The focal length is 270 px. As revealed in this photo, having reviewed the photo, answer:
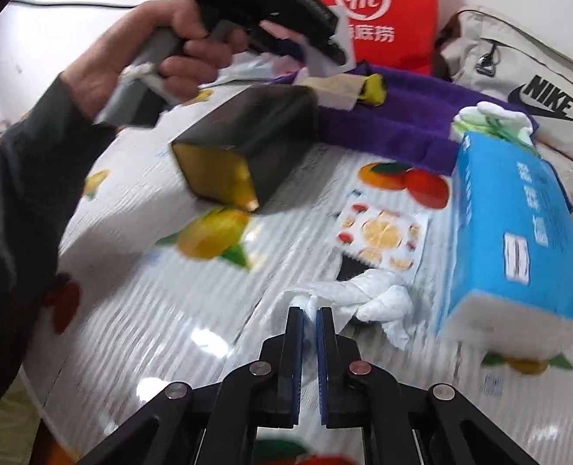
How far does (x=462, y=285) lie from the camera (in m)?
0.105

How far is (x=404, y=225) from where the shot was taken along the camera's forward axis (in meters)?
0.187

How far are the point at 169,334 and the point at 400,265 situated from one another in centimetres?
15.7

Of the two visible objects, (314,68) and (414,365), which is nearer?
(414,365)

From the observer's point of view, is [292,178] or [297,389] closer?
[297,389]

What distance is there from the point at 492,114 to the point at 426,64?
8.67 inches

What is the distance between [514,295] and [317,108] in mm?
226

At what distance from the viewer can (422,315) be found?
0.459 ft

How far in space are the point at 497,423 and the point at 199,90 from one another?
282 mm

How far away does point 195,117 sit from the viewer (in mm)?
370

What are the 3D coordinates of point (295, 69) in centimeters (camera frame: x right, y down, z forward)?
(1.1, -31.1, 44.7)

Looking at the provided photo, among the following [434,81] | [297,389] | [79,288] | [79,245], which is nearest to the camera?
[297,389]

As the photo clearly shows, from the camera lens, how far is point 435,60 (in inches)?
13.09

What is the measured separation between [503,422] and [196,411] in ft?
0.516

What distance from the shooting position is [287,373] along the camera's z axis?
0.076m

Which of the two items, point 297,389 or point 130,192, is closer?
point 297,389

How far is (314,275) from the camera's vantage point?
16.9 centimetres

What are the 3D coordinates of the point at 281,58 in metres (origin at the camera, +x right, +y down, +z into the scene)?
(-0.015, -0.314, 0.415)

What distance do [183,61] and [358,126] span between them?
0.543 ft

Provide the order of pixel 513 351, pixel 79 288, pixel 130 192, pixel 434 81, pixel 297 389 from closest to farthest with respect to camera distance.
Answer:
pixel 297 389, pixel 513 351, pixel 79 288, pixel 130 192, pixel 434 81

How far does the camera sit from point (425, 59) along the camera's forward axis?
0.327 meters

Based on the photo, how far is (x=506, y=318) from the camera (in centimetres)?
9.0

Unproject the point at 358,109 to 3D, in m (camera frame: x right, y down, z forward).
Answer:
(0.086, -0.155, 0.303)
